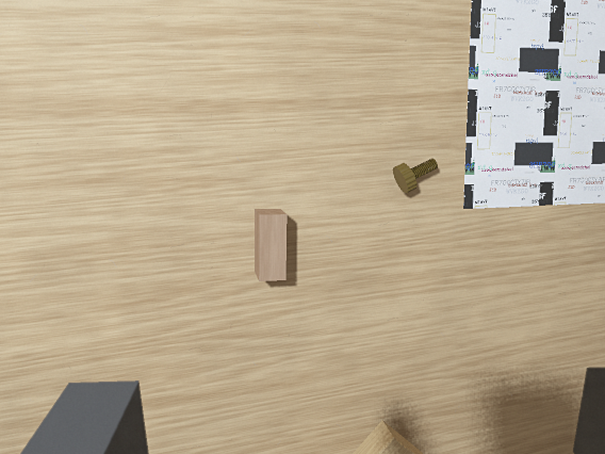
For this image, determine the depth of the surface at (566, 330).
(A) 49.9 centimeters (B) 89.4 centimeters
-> (A)
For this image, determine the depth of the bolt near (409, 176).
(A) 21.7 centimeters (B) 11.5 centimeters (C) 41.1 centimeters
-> (C)
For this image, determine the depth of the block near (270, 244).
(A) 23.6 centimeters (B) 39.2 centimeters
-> (B)
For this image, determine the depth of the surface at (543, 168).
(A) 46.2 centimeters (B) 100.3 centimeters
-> (A)
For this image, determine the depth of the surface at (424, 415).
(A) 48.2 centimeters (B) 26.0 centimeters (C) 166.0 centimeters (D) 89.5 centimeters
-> (A)
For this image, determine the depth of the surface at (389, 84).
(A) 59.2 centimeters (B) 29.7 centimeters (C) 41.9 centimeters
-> (C)
